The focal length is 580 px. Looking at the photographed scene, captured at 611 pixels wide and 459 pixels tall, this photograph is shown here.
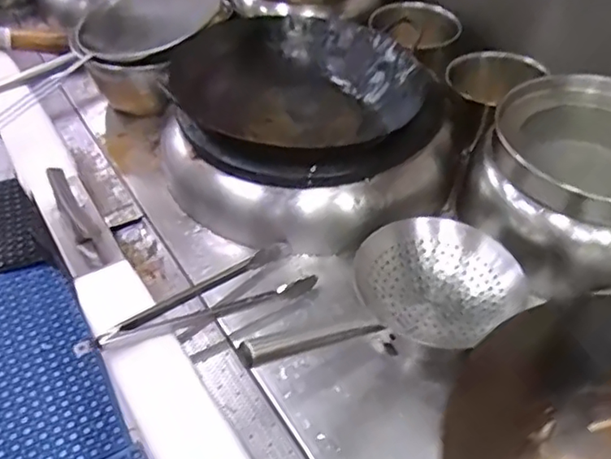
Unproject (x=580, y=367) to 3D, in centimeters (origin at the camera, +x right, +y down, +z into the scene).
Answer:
(29.2, 14.7, 62.4)

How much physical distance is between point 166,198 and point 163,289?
8.86 inches

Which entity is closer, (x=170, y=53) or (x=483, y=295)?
(x=483, y=295)

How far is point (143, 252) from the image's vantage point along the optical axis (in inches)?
38.92

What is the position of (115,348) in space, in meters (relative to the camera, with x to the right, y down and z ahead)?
(-0.252, 0.158, 0.773)

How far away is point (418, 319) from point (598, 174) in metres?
0.42

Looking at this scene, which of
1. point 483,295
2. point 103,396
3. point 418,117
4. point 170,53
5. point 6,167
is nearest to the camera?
point 483,295

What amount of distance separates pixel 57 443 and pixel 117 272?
0.88 metres

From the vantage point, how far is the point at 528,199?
930 mm

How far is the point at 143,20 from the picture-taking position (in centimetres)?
123.4

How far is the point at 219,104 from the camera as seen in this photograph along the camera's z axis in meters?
1.01

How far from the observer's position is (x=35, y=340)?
181.3cm

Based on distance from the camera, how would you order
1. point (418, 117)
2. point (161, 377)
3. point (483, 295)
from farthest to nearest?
1. point (418, 117)
2. point (483, 295)
3. point (161, 377)

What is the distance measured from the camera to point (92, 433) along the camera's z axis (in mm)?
1542

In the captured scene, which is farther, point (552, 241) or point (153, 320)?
point (552, 241)

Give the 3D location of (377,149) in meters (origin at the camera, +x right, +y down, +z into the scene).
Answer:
(0.116, -0.130, 0.943)

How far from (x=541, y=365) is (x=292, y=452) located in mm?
320

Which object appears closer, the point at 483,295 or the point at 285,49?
the point at 483,295

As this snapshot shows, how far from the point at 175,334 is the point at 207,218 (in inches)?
10.92

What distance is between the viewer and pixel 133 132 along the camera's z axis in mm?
1208

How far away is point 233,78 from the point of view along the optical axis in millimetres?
1095

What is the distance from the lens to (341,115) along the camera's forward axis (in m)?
1.10

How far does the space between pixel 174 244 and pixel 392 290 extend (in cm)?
38.0
